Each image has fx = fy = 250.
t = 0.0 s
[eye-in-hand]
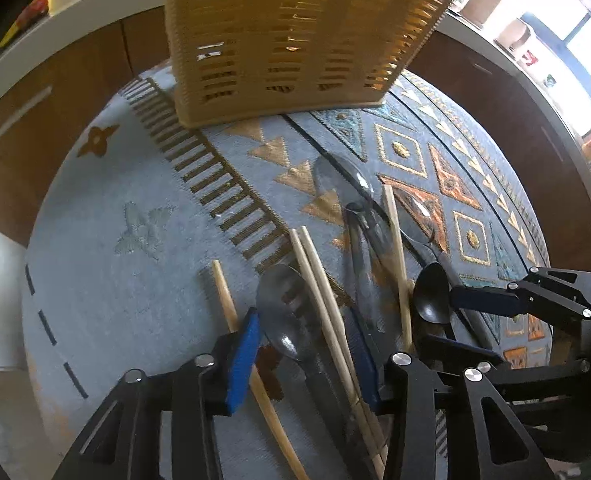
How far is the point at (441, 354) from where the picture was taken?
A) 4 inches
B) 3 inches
A) 4 inches
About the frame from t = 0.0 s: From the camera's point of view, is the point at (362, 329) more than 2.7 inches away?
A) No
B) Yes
B) Yes
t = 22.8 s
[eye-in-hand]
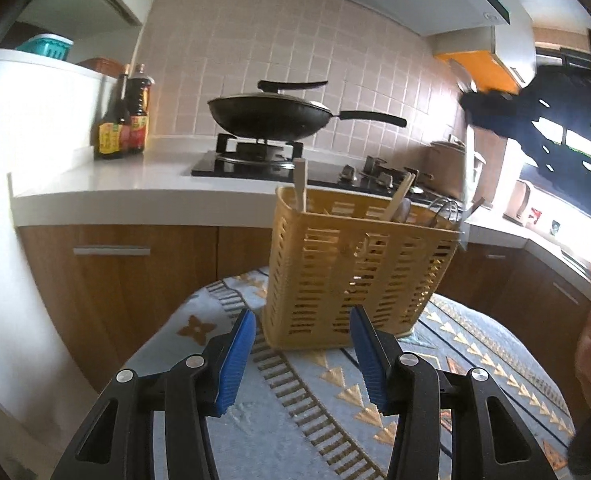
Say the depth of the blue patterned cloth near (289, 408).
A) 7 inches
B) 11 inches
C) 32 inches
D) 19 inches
A) 7 inches
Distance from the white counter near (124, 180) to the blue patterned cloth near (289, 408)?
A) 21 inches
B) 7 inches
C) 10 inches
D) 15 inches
D) 15 inches
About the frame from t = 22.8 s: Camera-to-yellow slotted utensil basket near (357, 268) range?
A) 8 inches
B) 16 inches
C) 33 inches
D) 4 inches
A) 8 inches
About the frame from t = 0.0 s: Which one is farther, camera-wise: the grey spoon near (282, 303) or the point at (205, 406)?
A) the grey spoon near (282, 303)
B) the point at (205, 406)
A) the grey spoon near (282, 303)
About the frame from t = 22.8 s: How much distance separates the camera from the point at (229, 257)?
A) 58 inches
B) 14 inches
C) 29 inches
B) 14 inches
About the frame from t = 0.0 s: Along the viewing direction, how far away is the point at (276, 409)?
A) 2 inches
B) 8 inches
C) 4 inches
C) 4 inches
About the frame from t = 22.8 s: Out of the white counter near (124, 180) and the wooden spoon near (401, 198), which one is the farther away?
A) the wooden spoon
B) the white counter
B) the white counter
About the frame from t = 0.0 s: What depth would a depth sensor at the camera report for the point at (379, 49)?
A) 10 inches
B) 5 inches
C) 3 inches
B) 5 inches
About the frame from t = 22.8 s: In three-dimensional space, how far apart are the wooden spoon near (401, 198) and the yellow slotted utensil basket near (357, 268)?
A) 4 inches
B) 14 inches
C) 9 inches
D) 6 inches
A) 4 inches
